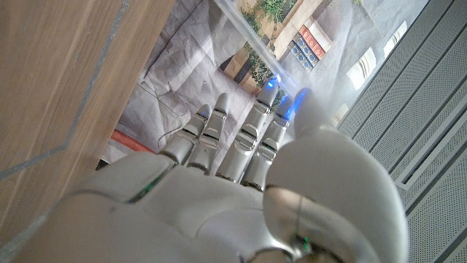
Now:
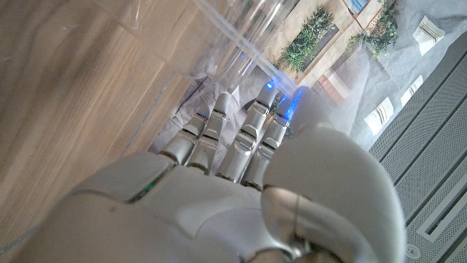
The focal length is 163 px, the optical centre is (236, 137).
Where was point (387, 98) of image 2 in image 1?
[369, 49]
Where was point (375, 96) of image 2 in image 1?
[358, 47]
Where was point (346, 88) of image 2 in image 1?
[328, 39]
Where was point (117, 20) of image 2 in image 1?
out of view
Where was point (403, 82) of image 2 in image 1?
[387, 29]
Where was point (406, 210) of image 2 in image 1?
[385, 165]
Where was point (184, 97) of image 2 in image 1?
[151, 58]
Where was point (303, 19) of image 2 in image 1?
out of view
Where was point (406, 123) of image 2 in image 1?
[389, 82]
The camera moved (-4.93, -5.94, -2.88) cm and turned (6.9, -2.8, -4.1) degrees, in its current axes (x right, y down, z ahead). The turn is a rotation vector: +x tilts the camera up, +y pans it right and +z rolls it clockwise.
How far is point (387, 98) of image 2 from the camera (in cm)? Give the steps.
Same point in image 1: (369, 49)
Lens distortion: small, but non-square pixels can throw off triangulation
Depth ≈ 72.0 cm
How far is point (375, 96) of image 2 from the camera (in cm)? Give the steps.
Same point in image 1: (358, 47)
Lens distortion: small, but non-square pixels can throw off triangulation
Depth ≈ 71.9 cm
